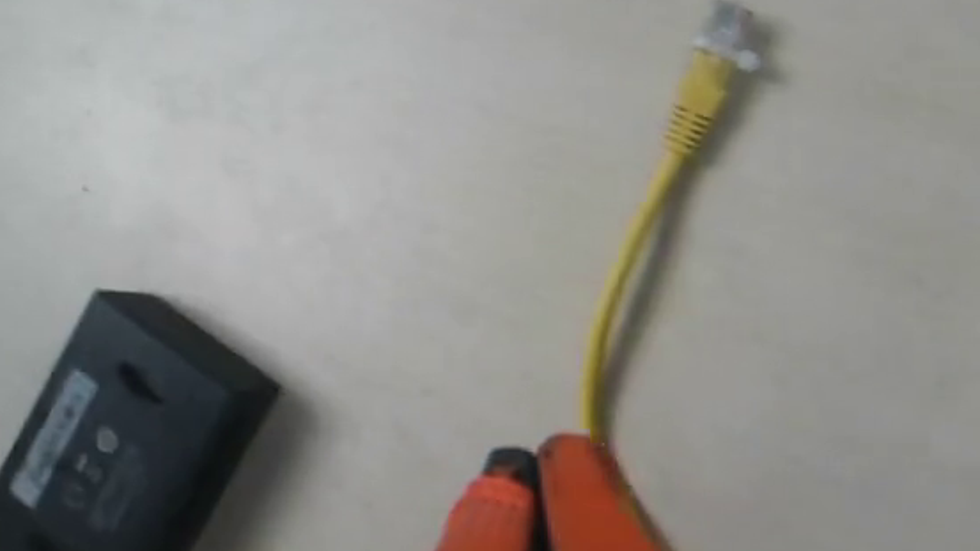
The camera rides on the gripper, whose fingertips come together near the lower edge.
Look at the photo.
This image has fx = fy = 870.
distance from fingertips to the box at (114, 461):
17 cm
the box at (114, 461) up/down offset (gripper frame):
6 cm down
